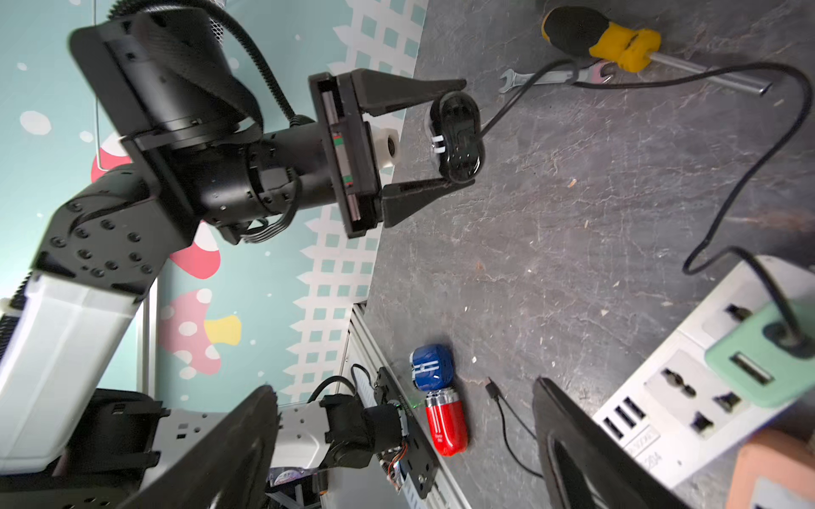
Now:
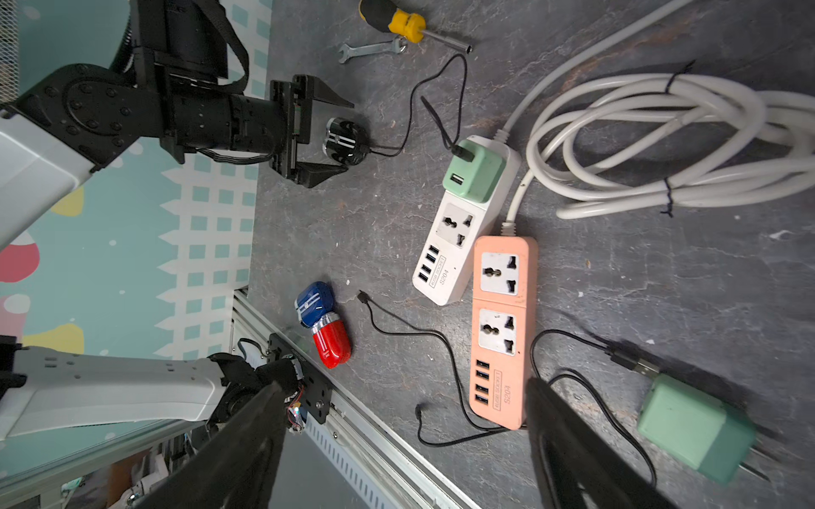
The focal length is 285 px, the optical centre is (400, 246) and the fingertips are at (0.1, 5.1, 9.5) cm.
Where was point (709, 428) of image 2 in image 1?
out of view
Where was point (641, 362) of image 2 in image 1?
out of view
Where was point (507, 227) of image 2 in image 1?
out of view
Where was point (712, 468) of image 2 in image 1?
out of view
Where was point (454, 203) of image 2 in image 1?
[698, 357]
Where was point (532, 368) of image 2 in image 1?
out of view
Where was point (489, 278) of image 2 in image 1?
out of view
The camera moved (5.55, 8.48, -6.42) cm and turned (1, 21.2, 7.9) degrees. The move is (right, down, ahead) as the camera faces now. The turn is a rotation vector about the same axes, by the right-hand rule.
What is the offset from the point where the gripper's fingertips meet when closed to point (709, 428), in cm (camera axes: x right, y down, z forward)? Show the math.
Match in image 1: out of view, so can't triangulate
Depth by eye: about 17.9 cm
Right of the camera: about 19.4 cm
Down from the camera: about 10.7 cm
From the fingertips = (right, down, depth) - fingertips = (19.4, 10.7, 17.9) - (0.1, 5.1, 9.5) = (19.3, 5.6, 8.4) cm
Is that point where the fingertips would close? no
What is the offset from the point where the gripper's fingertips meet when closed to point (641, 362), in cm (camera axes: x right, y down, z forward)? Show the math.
Match in image 1: out of view, so can't triangulate
Depth by eye: about 21.1 cm
Right of the camera: about 17.9 cm
Down from the camera: about 8.1 cm
From the fingertips = (right, down, depth) - fingertips = (17.9, 8.1, 21.1) - (0.1, 5.1, 9.5) = (17.8, 3.0, 11.6) cm
Is that point where the fingertips would close? no
